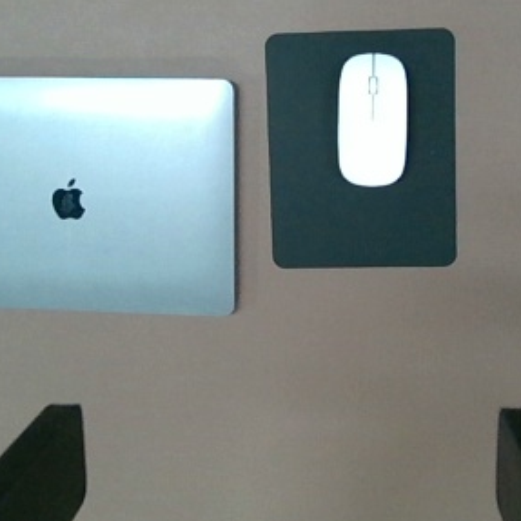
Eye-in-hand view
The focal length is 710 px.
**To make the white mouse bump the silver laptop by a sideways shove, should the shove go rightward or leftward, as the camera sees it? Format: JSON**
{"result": "leftward"}

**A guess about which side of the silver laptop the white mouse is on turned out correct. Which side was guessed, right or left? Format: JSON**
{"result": "right"}

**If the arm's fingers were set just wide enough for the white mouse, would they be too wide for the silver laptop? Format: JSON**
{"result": "no"}

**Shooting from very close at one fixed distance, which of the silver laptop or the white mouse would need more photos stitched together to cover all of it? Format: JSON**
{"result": "the silver laptop"}

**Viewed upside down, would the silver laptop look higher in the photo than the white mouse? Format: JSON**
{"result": "yes"}

